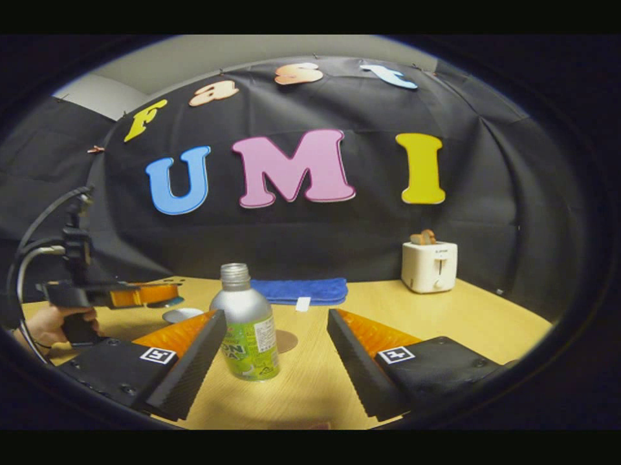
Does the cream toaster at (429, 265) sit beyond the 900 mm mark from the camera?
No

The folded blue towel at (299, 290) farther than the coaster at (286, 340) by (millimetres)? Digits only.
237

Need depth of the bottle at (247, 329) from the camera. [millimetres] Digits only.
165

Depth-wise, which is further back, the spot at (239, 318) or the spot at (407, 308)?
spot at (407, 308)

